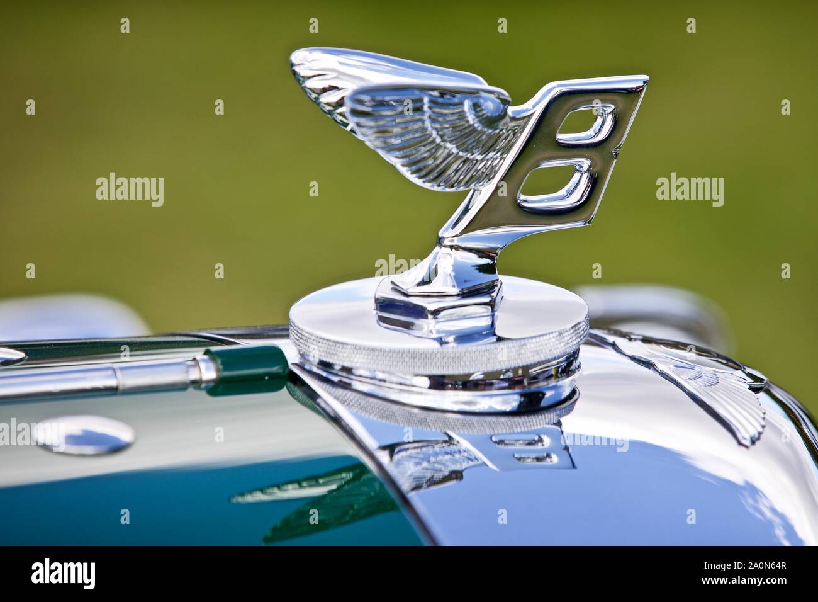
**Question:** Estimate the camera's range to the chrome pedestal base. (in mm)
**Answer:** 359 mm

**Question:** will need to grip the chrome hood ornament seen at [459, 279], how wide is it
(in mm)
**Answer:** 92 mm

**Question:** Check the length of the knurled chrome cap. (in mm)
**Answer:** 81 mm

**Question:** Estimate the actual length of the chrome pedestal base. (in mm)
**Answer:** 77 mm

